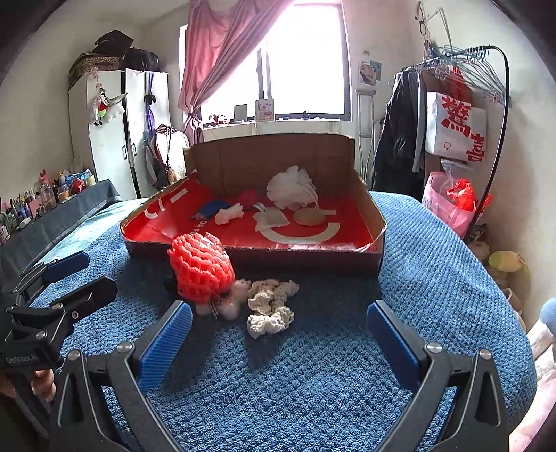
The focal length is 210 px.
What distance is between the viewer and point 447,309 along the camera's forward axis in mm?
169

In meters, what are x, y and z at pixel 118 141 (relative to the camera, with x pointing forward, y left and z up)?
(1.247, 1.324, 0.827)

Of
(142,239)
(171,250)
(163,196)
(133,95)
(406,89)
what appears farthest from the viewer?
(133,95)

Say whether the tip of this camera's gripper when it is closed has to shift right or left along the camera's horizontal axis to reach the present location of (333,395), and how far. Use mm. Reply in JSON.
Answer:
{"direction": "right", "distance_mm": 39}

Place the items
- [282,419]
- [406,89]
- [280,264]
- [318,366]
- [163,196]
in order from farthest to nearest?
[406,89] > [163,196] > [280,264] > [318,366] > [282,419]

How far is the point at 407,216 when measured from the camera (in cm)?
36.8

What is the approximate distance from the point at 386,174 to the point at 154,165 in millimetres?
1841

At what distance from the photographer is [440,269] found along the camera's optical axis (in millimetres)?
229

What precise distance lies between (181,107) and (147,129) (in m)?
0.478

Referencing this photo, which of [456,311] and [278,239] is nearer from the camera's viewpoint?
[456,311]

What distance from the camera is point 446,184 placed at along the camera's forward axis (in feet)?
2.377

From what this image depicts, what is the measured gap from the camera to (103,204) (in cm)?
109.2

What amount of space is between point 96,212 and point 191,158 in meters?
1.176

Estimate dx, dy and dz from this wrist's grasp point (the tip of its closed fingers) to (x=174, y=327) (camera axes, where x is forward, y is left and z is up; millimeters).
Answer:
(-42, 51, -4)

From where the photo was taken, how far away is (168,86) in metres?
1.618

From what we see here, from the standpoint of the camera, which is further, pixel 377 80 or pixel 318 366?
pixel 377 80

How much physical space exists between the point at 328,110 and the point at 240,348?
2076 millimetres

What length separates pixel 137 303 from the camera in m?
0.208

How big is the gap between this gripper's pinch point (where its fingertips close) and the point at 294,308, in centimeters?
8.1

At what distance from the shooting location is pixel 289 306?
20.6 cm

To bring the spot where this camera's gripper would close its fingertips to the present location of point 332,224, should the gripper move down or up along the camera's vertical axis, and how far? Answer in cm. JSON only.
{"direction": "up", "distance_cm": 6.5}

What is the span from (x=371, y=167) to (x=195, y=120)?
1.862m

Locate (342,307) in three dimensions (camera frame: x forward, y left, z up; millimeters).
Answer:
(200, -64, -65)

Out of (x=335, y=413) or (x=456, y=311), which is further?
(x=456, y=311)

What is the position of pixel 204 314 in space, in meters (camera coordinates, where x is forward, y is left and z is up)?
(0.198, 0.075, -0.074)

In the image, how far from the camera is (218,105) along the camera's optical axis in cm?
182.9

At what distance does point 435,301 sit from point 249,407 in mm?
211
